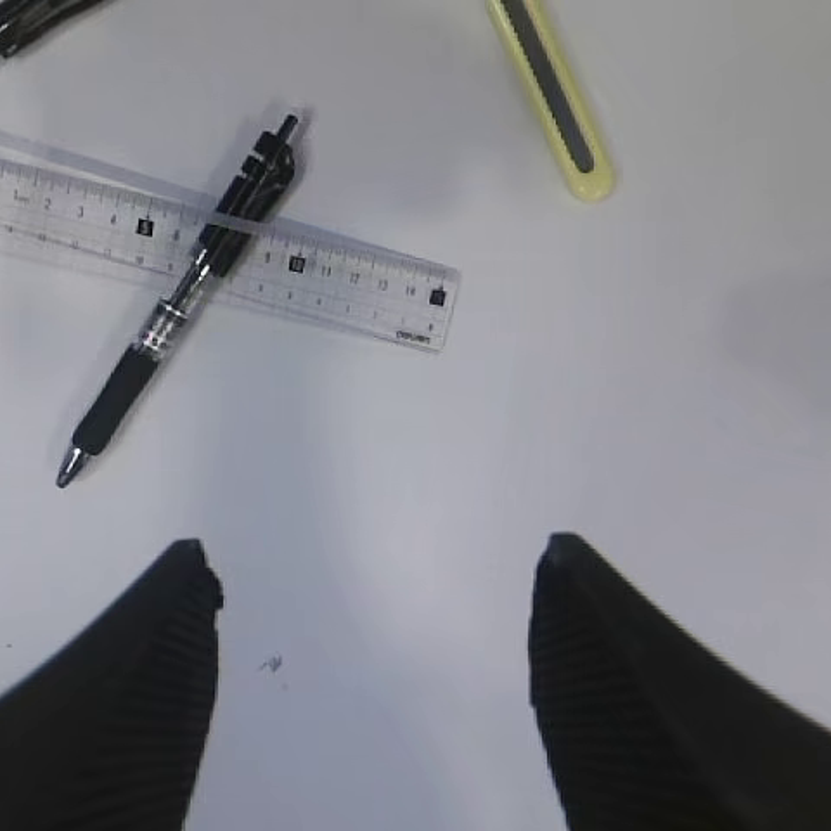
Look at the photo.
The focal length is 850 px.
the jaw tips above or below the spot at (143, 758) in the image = above
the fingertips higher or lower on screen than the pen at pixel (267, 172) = lower
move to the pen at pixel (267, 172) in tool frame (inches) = left 1.2, up 0.8 and forward 7.3
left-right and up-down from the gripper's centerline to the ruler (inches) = left 4.0 and up 0.4
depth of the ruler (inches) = 10.7
